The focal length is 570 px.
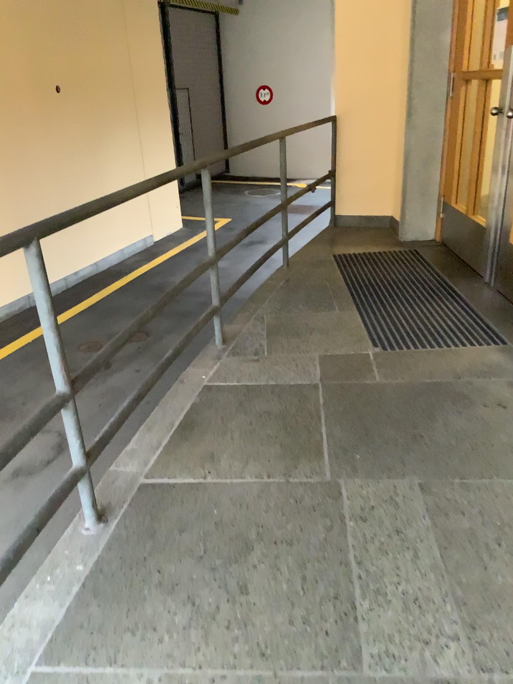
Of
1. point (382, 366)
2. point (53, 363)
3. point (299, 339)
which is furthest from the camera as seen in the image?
point (299, 339)

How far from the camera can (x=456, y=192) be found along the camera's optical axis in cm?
405

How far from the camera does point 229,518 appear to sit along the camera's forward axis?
1.76m

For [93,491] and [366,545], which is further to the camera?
[93,491]

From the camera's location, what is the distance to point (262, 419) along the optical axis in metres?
2.28

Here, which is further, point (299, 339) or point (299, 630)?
point (299, 339)

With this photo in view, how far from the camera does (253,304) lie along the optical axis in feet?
11.4

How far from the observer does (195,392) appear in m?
2.51

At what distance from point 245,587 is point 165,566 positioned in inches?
9.6

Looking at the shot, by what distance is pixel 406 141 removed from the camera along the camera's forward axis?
443cm

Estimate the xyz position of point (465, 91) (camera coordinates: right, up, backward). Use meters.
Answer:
(1.41, 1.64, -3.81)

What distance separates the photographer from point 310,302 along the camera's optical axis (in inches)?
136

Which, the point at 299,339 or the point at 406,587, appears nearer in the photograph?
the point at 406,587

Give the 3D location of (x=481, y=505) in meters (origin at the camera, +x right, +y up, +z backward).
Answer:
(0.70, -0.53, -1.75)

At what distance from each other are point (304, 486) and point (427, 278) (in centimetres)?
229

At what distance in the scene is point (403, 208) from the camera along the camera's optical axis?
4543mm

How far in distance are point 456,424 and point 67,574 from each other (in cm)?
146

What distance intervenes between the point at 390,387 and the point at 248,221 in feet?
4.66

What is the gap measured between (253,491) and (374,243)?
3.16 m

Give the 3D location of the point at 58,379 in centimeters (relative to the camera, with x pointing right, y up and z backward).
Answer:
(-56, -13, -160)

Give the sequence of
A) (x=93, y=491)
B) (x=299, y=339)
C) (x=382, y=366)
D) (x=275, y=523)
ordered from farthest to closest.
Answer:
(x=299, y=339) → (x=382, y=366) → (x=93, y=491) → (x=275, y=523)

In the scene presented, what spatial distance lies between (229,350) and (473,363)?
1.17m

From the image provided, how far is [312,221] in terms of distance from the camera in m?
4.55
